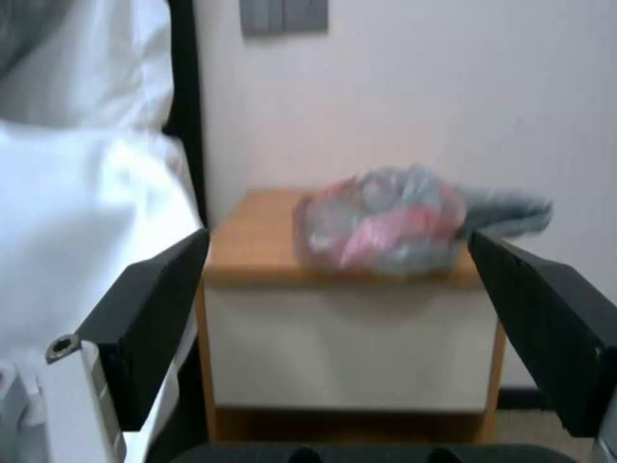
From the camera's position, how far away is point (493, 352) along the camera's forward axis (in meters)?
0.381

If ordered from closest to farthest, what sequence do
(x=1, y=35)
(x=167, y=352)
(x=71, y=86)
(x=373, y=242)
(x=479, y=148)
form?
(x=167, y=352) → (x=373, y=242) → (x=1, y=35) → (x=71, y=86) → (x=479, y=148)

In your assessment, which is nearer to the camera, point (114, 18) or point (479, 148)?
point (114, 18)

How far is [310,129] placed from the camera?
0.651 meters

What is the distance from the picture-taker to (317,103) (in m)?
0.639

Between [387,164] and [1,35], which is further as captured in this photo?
[387,164]

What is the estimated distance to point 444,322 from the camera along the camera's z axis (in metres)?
0.370

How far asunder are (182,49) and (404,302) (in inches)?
20.54

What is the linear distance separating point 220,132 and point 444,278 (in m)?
0.503

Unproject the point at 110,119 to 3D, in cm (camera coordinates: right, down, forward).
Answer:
(-28.1, -11.7, 43.6)

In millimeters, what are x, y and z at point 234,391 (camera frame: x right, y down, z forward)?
(-98, 156, 404)

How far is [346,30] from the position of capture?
1.991 feet

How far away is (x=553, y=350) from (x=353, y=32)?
61.1cm

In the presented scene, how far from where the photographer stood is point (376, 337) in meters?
0.378

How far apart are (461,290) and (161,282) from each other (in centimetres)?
34.7

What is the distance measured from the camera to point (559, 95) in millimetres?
615

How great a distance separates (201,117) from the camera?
653 millimetres

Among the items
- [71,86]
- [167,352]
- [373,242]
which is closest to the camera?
[167,352]

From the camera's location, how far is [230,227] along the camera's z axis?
470 millimetres

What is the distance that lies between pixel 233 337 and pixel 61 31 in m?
0.377

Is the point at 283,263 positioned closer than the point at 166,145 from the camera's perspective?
Yes

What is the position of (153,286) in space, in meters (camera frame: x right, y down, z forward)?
(-0.044, 0.012, 0.088)

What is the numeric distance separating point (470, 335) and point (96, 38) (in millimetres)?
575
